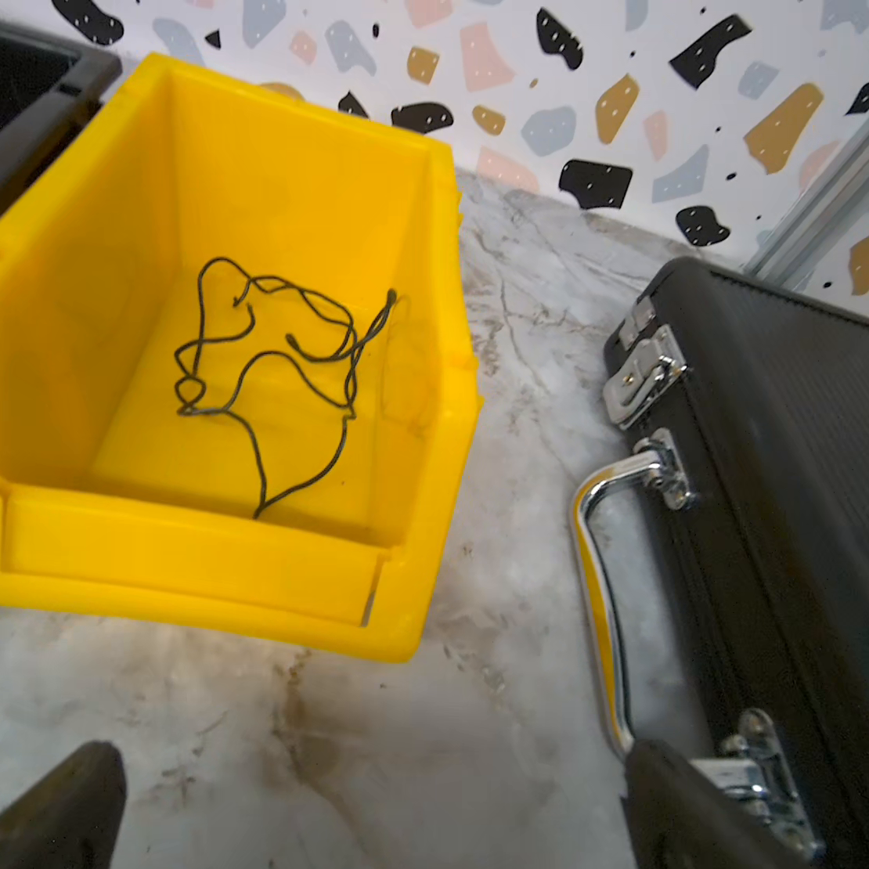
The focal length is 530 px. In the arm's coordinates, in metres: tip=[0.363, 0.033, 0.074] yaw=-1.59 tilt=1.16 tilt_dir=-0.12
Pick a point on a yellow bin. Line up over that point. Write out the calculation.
Yellow bin: at (188, 560)
Going straight down, the gripper lands at: (326, 819)
Offset right in the image ≈ -0.045 m
Offset up in the image ≈ 0.044 m
Image right, in the arm's axes = (cos(yaw), sin(yaw)) = (cos(-1.59), sin(-1.59)) = (-0.019, -1.000)
Image up, in the arm's axes = (-sin(yaw), cos(yaw)) = (1.000, -0.019)
Move = offset right × image right + offset up × image up = -0.045 × (-0.019, -1.000) + 0.044 × (1.000, -0.019) = (0.045, 0.044) m
New position = tip + move = (0.363, 0.033) + (0.045, 0.044) = (0.408, 0.077) m
Length of the move = √(0.045² + 0.044²) = 0.063 m
Lined up already (within 0.02 m)? 0.063 ≥ 0.02, so no
